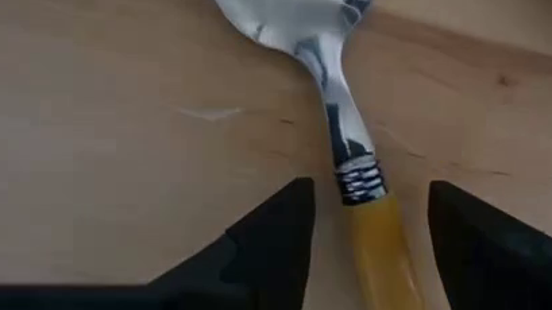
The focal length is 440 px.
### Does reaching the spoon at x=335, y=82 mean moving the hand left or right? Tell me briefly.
Measured against the claw, the spoon at x=335, y=82 lies left.

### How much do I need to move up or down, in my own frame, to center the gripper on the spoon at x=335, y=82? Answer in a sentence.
According to the wrist camera, the spoon at x=335, y=82 sits relative to the claw's center line at 3.0 centimeters up.

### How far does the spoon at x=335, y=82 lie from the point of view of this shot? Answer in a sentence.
The distance between the lens and the spoon at x=335, y=82 is 10.4 centimeters.

